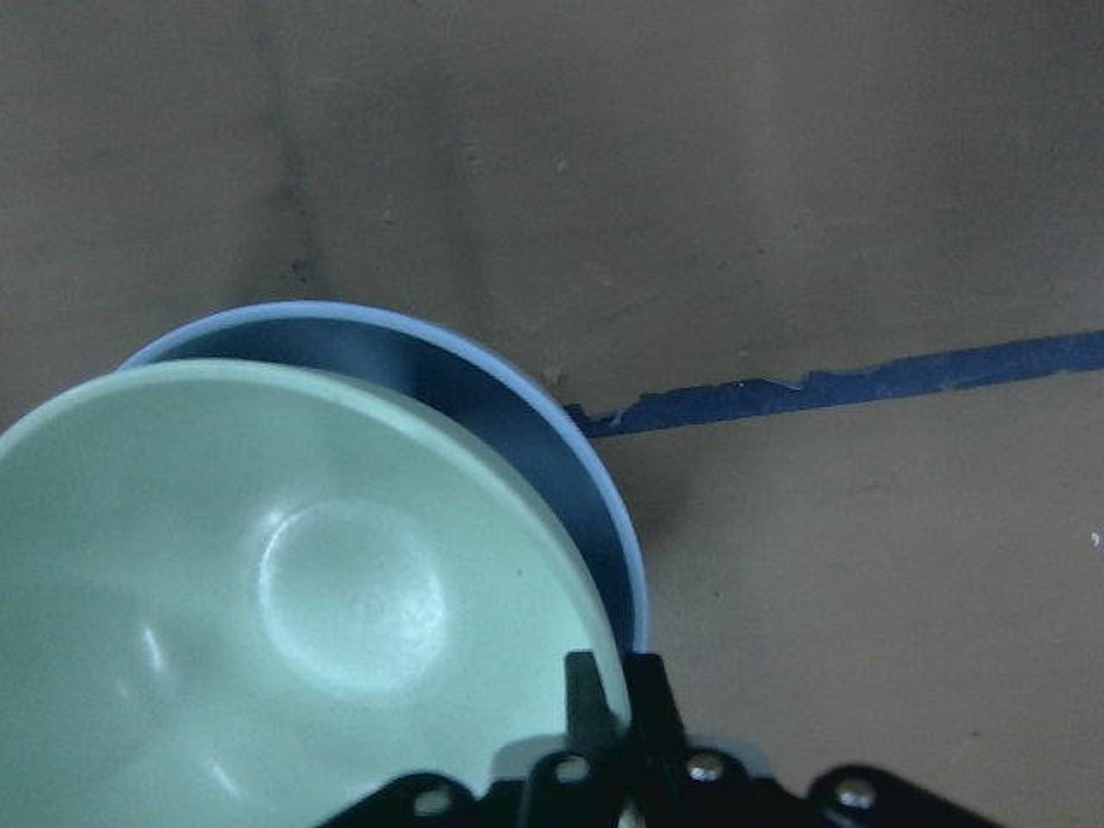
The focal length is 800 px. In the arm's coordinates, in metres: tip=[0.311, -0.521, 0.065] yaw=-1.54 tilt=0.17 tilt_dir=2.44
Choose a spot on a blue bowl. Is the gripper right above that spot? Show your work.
Blue bowl: at (397, 352)
Where the gripper would land: (622, 618)
Gap right in the image ≈ -0.053 m
Gap up in the image ≈ 0.066 m
Image right, in the arm's axes = (cos(yaw), sin(yaw)) = (cos(-1.54), sin(-1.54)) = (0.031, -1.000)
Image up, in the arm's axes = (-sin(yaw), cos(yaw)) = (1.000, 0.031)
Move = gap right × image right + gap up × image up = -0.053 × (0.031, -1.000) + 0.066 × (1.000, 0.031) = (0.064, 0.055) m
Target = tip + move = (0.311, -0.521) + (0.064, 0.055) = (0.375, -0.466) m
Distance to move = √(0.064² + 0.055²) = 0.084 m
Lined up (within 0.02 m)? 0.084 ≥ 0.02, so no
